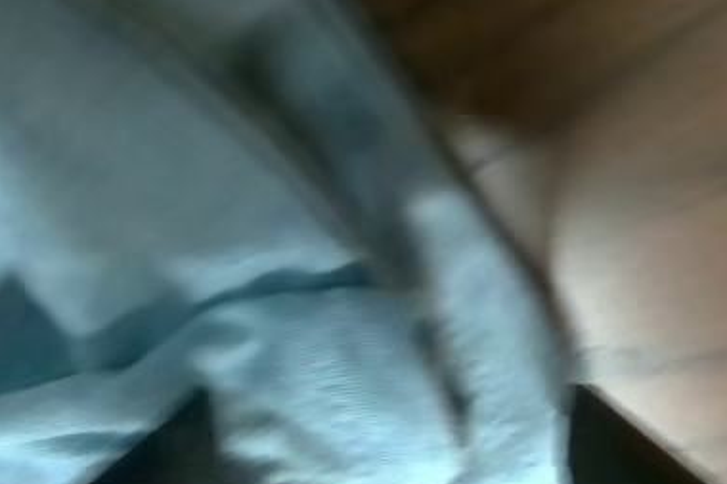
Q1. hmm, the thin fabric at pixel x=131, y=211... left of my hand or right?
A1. It's left for the thin fabric at pixel x=131, y=211.

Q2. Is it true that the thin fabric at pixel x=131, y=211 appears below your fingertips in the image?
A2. No.

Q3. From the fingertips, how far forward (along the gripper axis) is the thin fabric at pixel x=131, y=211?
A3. 8 mm in the pointing direction.

